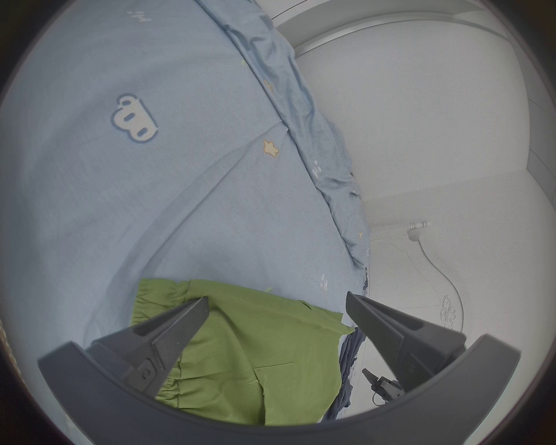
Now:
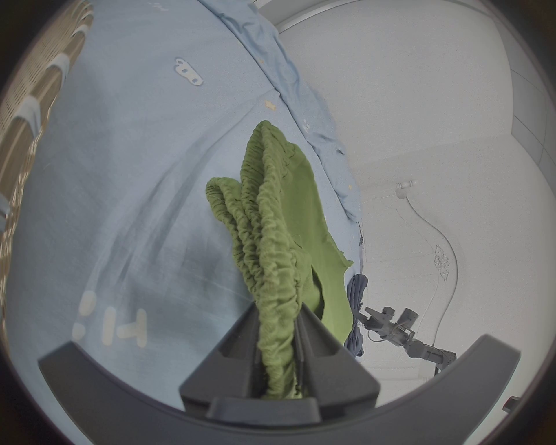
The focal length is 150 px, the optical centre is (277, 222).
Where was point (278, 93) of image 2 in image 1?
[286, 128]
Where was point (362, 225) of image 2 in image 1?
[369, 268]
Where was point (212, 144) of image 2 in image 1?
[151, 255]
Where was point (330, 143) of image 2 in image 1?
[343, 187]
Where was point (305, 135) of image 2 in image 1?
[315, 181]
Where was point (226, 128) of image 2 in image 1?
[181, 215]
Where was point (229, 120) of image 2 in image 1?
[189, 197]
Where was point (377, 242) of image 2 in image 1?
[382, 287]
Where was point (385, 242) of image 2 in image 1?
[391, 288]
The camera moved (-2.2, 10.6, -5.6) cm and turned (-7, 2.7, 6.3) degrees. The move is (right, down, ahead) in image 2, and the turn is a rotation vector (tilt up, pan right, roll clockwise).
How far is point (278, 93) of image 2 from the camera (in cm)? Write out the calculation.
In image 1: (286, 128)
Lens distortion: too large to triangulate
Depth by eye ≈ 33.2 cm
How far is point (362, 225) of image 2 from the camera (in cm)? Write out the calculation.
In image 1: (369, 268)
Lens distortion: too large to triangulate
Depth by eye ≈ 109.6 cm
